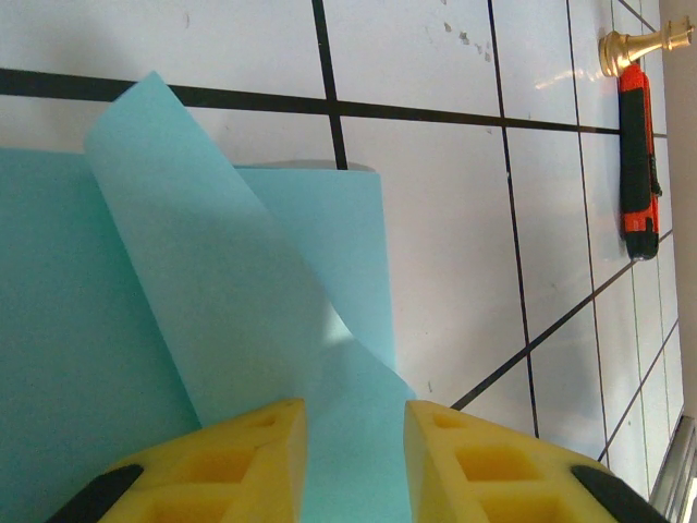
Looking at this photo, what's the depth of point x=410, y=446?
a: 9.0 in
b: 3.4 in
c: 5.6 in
b
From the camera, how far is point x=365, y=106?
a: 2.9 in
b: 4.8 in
b
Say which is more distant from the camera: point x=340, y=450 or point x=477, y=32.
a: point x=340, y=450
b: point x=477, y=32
b
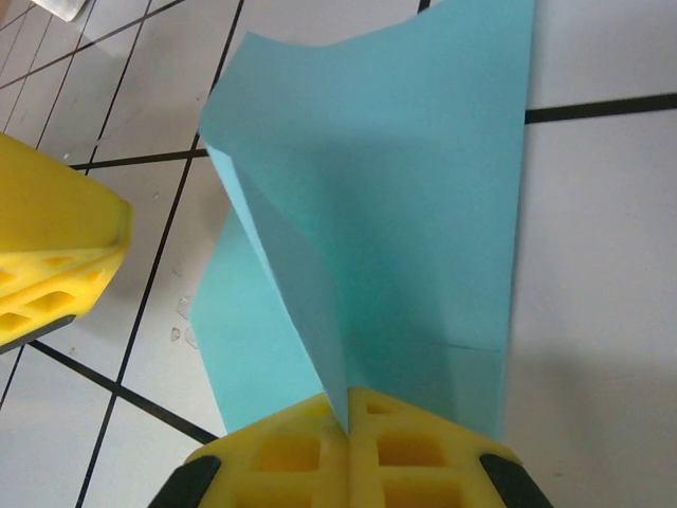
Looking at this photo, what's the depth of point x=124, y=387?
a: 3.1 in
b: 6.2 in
b
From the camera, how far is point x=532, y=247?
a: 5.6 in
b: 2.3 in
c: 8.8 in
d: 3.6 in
d
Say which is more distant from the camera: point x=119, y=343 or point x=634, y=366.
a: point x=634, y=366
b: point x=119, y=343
b
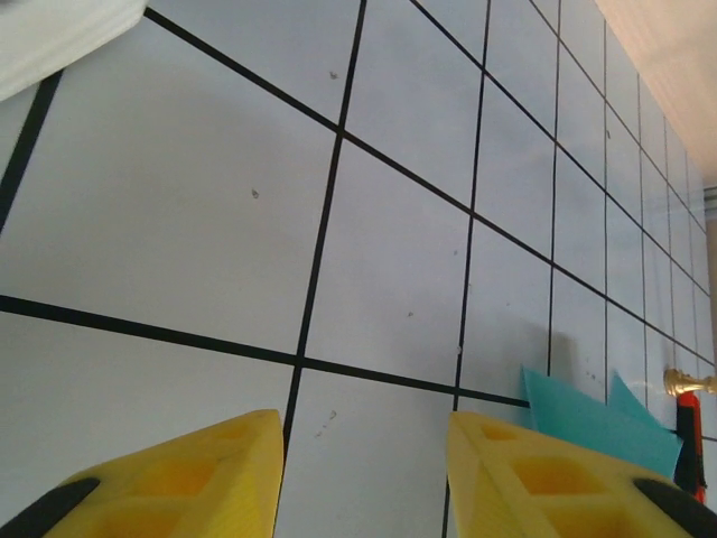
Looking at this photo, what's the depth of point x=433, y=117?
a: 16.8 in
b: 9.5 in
b
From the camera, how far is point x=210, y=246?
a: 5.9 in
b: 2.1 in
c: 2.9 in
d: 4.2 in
a
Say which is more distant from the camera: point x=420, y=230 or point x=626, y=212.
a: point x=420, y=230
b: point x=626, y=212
b
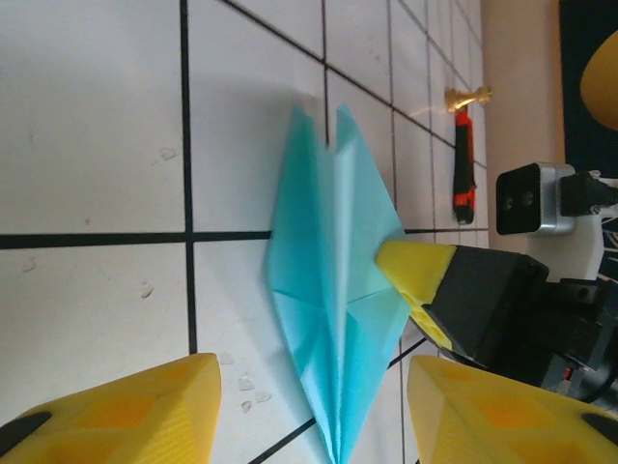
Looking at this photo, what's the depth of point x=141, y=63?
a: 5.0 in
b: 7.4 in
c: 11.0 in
a
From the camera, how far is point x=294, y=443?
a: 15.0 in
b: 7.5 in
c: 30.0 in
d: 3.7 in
b
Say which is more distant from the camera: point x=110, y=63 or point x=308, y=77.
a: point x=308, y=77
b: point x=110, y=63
a
